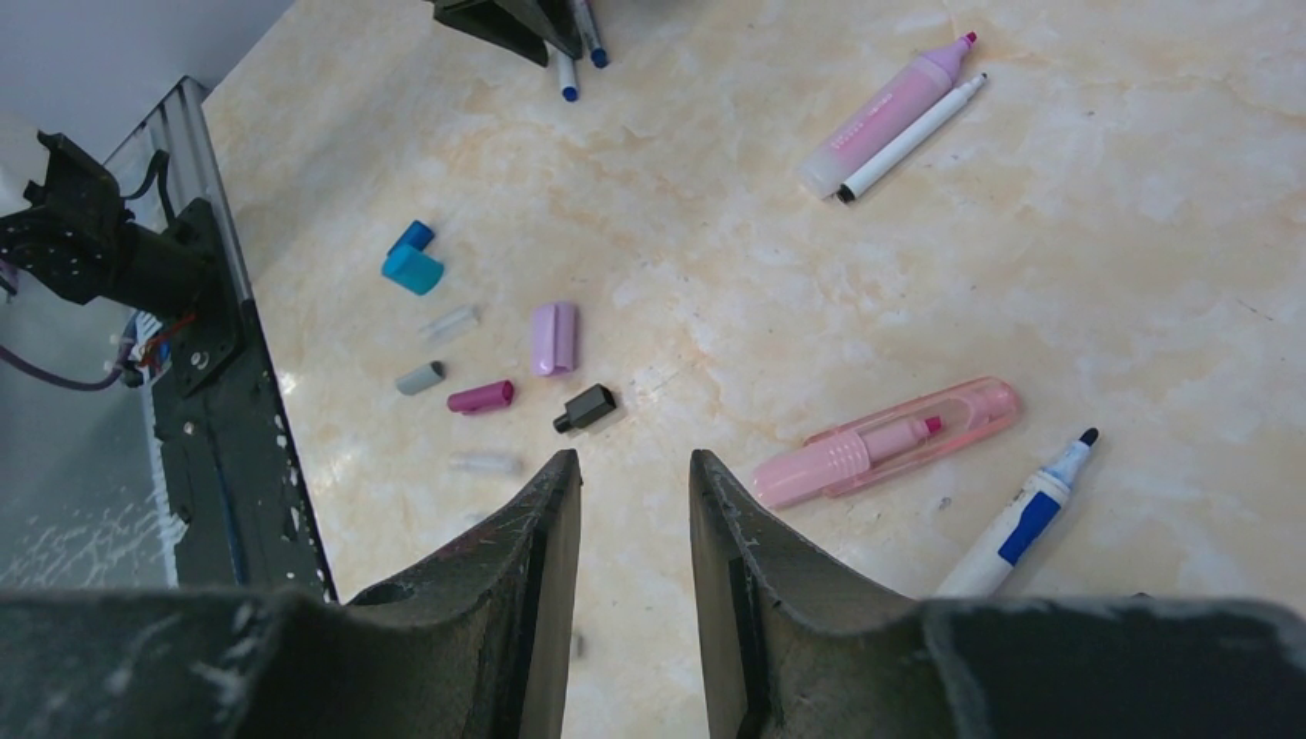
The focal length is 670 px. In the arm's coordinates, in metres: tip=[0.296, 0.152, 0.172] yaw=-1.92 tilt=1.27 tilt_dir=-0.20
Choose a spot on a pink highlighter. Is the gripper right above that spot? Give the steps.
Pink highlighter: pixel (877, 447)
Spot straight below the gripper: (796, 546)
Offset right in the image ≈ 0.039 m
Offset up in the image ≈ 0.036 m
Image right, in the arm's axes = (cos(yaw), sin(yaw)) = (cos(-1.92), sin(-1.92)) = (-0.342, -0.940)
Image up, in the arm's axes = (-sin(yaw), cos(yaw)) = (0.940, -0.342)
Move = offset right × image right + offset up × image up = 0.039 × (-0.342, -0.940) + 0.036 × (0.940, -0.342) = (0.021, -0.049) m
Target = tip + move = (0.296, 0.152) + (0.021, -0.049) = (0.317, 0.103) m
Distance to move = √(0.021² + (-0.049)²) = 0.053 m
Lined up (within 0.02 m)? 0.053 ≥ 0.02, so no
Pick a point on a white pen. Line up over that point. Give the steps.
White pen: pixel (900, 147)
Spot straight below the gripper: (796, 546)
Offset right in the image ≈ 0.066 m
Offset up in the image ≈ 0.178 m
Image right, in the arm's axes = (cos(yaw), sin(yaw)) = (cos(-1.92), sin(-1.92)) = (-0.342, -0.940)
Image up, in the arm's axes = (-sin(yaw), cos(yaw)) = (0.940, -0.342)
Move = offset right × image right + offset up × image up = 0.066 × (-0.342, -0.940) + 0.178 × (0.940, -0.342) = (0.145, -0.123) m
Target = tip + move = (0.296, 0.152) + (0.145, -0.123) = (0.441, 0.029) m
Distance to move = √(0.145² + (-0.123)²) = 0.190 m
Lined up already (within 0.02 m)? 0.190 ≥ 0.02, so no
